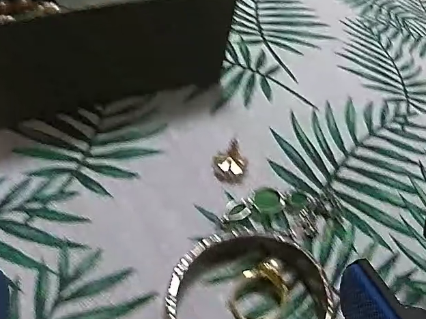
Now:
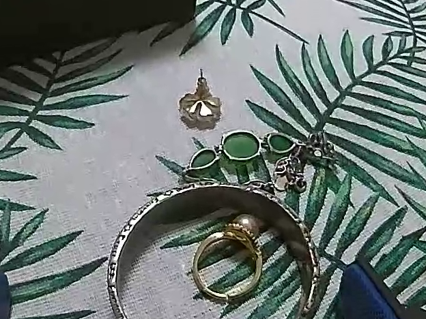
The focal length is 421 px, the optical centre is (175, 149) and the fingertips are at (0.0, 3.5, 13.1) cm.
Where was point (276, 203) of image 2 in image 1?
[297, 247]
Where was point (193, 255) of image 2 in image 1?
[229, 290]
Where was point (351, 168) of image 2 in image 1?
[354, 220]
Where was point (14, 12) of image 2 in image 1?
[69, 69]
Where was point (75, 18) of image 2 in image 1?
[121, 79]
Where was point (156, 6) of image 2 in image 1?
[190, 70]
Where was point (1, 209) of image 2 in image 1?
[59, 247]
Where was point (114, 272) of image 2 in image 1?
[172, 305]
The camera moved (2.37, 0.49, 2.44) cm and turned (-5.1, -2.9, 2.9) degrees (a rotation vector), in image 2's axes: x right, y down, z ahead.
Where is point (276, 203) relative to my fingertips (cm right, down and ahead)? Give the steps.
Match in image 1: (297, 247)
Lens distortion: too large to triangulate
Estimated depth ≈ 12.6 cm
Right of the camera = (x − centre x) × depth ÷ focal length = (276 − 175) × 12.6 ÷ 421 = 3.0 cm
Down from the camera = (y − centre y) × depth ÷ focal length = (203 − 149) × 12.6 ÷ 421 = 1.6 cm
From the fingertips = (right, down, depth) − fingertips = (3.0, 1.6, 12.6) − (0.0, 3.5, 13.1) = (3.0, -1.9, -0.5) cm
Would the fingertips close on that exact spot? no
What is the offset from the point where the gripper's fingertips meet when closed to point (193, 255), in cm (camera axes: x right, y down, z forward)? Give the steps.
Match in image 1: (229, 290)
Lens distortion: small
Corrected for the turn = (229, 290) rotated by (5.1, 2.9, -2.9) degrees = (255, 247)
Parallax in x = 255 − 193 = 62 px
Pixels from centre = 255 − 175 = 80 px
Depth = (focal length × move right − pixels from centre × move ahead) ÷ parallax = (421 × 2.37 − 80 × 2.44) ÷ 62 = (997.77 − 195.2) ÷ 62 = 802.57 ÷ 62 = 12.9 cm
Right of the camera = (x − centre x) × depth ÷ focal length = (193 − 175) × 12.9 ÷ 421 = 0.6 cm
Down from the camera = (y − centre y) × depth ÷ focal length = (255 − 149) × 12.9 ÷ 421 = 3.2 cm
From the fingertips = (right, down, depth) − fingertips = (0.6, 3.2, 12.9) − (0.0, 3.5, 13.1) = (0.6, -0.3, -0.2) cm
Would the fingertips close on that exact spot? yes
